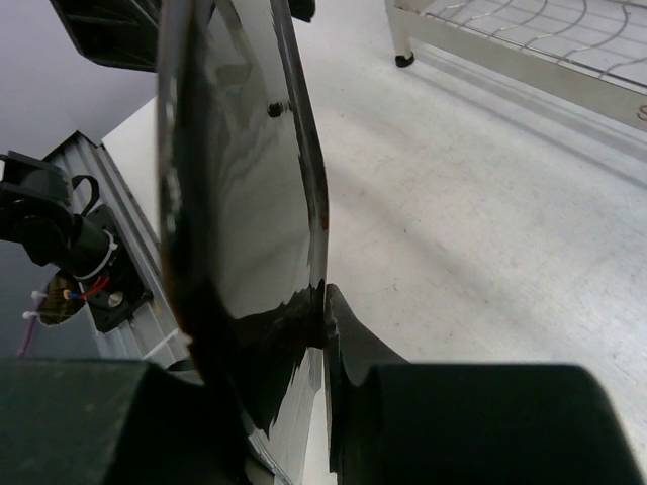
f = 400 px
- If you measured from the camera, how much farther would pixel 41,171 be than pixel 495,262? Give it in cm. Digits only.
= 7.5
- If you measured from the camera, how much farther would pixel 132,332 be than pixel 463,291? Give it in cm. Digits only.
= 10.4
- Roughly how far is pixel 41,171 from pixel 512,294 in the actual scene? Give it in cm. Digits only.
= 45.7
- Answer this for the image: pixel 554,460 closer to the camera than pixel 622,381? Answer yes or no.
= Yes
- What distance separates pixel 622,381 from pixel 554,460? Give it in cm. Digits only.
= 29.5
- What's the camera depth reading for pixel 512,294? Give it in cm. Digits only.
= 30.5
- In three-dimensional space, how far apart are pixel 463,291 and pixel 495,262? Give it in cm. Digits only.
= 3.7
